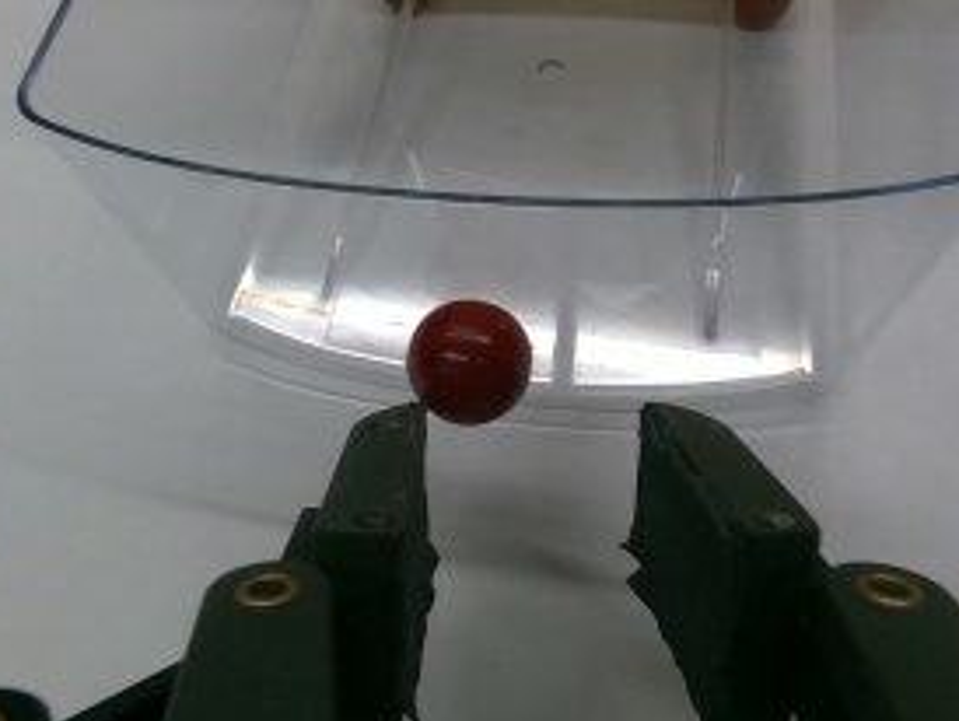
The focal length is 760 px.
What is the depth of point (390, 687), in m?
0.071
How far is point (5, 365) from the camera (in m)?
0.156
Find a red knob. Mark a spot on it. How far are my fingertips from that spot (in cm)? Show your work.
Where the fingertips would meet: pixel (531, 463), depth ≈ 11.2 cm
Red knob: pixel (467, 362), depth ≈ 10.0 cm
Forward = object depth - fingertip depth = 10.0 - 11.2 = -1.2 cm
Right of the fingertips ≈ -0.9 cm
Down from the fingertips ≈ -1.4 cm
Total distance = sqrt(forward^2 + right^2 + down^2) = sqrt((-1.2)^2 + (-0.9)^2 + (-1.4)^2) = 2.1 cm
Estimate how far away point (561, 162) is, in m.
0.175
